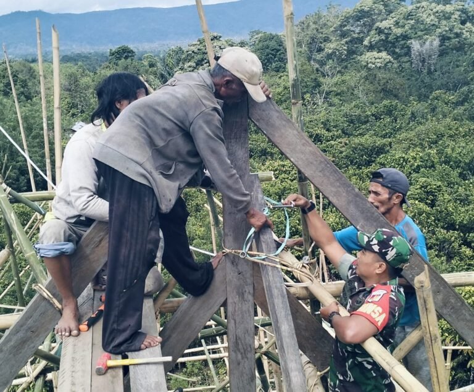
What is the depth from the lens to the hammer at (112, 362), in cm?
201.2
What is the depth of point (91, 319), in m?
2.285
